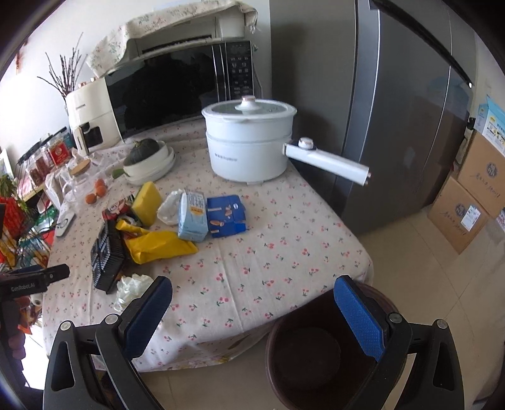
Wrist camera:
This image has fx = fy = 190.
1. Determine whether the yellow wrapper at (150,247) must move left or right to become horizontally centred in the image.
right
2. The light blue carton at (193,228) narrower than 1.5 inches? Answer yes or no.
no
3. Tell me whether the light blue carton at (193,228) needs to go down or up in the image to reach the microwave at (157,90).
up
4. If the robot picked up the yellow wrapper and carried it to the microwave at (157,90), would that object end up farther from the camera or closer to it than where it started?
farther
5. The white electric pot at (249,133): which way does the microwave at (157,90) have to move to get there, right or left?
right
